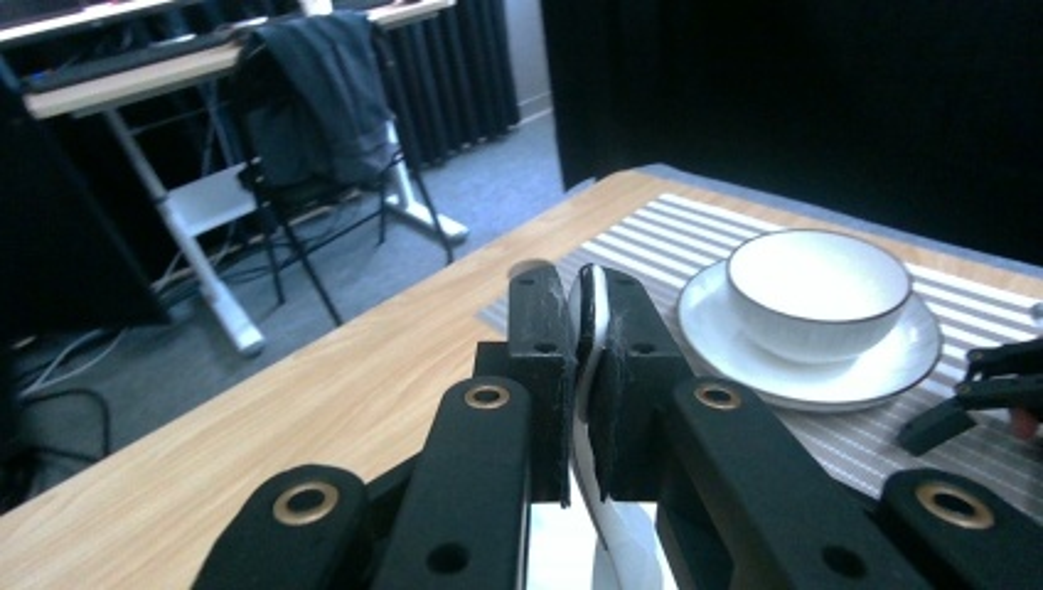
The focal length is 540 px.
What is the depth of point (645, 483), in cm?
8.3
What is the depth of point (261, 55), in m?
1.100
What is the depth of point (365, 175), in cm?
126.1
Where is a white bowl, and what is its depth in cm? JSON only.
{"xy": [820, 288], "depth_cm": 40.7}
